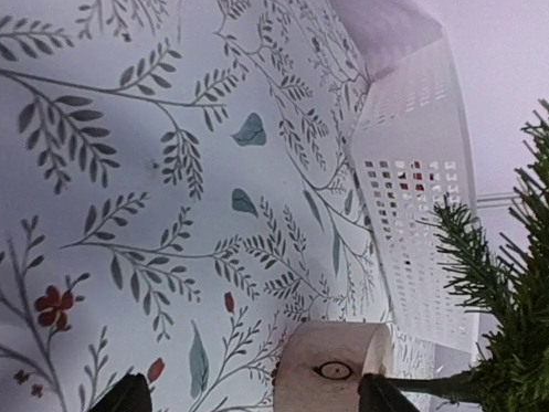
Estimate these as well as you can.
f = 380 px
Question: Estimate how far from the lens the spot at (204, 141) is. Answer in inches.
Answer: The depth is 6.4 inches.

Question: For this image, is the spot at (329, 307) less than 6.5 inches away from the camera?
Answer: No.

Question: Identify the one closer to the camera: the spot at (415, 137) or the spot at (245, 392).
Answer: That would be the spot at (245, 392).

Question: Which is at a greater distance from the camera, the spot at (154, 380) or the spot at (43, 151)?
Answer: That would be the spot at (154, 380).

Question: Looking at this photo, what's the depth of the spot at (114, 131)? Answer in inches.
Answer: The camera is 4.7 inches from the spot at (114, 131).

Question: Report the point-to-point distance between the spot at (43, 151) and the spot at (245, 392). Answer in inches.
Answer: approx 5.6 inches

